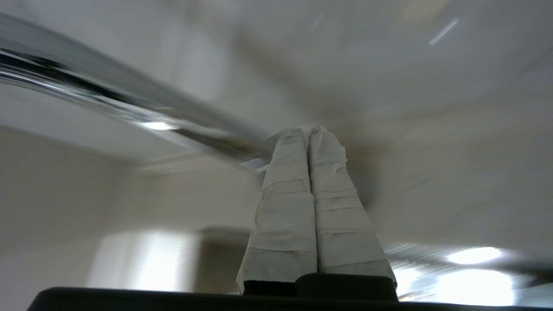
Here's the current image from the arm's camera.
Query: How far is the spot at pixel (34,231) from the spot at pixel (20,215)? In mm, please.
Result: 31mm
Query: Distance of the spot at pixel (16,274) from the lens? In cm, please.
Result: 40.2cm
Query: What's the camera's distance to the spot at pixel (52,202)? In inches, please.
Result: 17.1in
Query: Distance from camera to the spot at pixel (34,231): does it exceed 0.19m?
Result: yes
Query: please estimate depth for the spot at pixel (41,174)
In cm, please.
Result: 42.7cm
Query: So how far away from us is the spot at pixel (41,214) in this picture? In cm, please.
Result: 42.4cm
